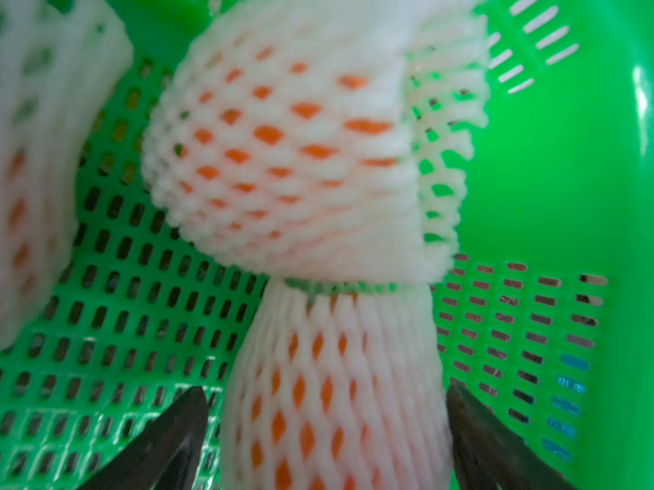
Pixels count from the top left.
Q: I want to know the distance between the gripper fingertips and the green basket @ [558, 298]. Measure in centimetres. Answer in JSON.
A: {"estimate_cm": 9.6}
